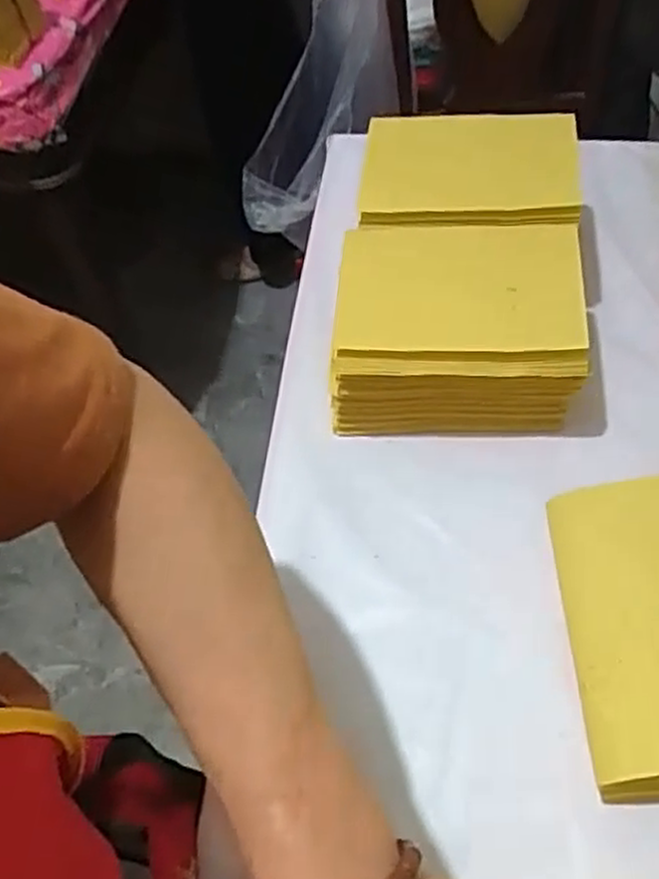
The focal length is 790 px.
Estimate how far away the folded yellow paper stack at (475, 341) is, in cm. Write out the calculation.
Edge pixels: (331, 333), (589, 332)
Actual size ≈ 18.0 cm
Size in the image = √((589 - 331)² + (333 - 332)²) = 258 px
Depth = focal length · actual size / size in the image = 790 · 18.0 / 258 = 55.1 cm
